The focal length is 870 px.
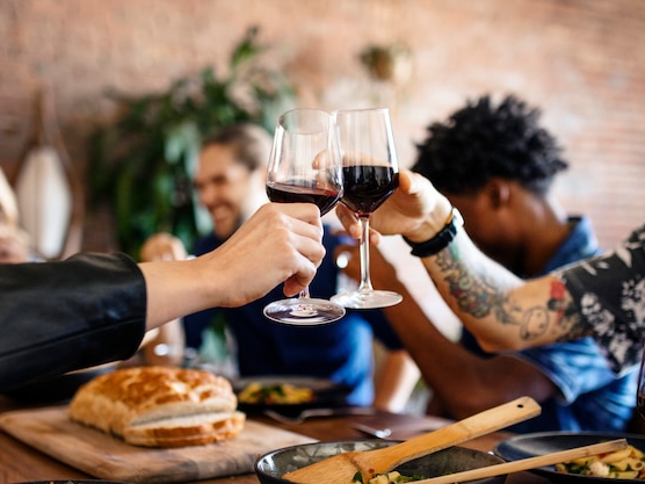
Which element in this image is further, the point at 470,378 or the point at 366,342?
the point at 366,342

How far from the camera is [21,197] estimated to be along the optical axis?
3.96 meters

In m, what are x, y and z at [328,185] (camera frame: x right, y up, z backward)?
(0.01, 0.08, -1.18)

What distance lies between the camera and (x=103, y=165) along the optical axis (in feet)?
13.7

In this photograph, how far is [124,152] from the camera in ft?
14.2

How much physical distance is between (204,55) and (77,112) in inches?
30.0

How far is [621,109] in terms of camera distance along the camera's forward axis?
6.28 meters

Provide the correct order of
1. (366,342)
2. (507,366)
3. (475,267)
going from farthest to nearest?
(366,342) > (507,366) > (475,267)

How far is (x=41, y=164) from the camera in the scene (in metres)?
3.96

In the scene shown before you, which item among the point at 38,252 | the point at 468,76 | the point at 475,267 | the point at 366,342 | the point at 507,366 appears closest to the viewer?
the point at 475,267

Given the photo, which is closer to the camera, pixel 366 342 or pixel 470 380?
pixel 470 380

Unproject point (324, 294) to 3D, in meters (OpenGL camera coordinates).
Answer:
(0.01, -0.17, -2.77)

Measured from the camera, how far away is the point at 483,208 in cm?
232

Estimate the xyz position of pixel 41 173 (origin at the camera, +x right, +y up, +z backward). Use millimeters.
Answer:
(-1280, 311, -3954)

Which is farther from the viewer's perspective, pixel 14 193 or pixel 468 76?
pixel 468 76

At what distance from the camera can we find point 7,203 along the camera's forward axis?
342 centimetres

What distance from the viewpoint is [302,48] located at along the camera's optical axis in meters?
4.93

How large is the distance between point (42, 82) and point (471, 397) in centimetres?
287

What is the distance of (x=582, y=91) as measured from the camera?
608cm

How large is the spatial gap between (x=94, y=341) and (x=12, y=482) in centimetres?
50

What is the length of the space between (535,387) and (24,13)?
122 inches

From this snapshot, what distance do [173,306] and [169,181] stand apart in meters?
3.17

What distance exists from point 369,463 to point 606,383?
43.6 inches
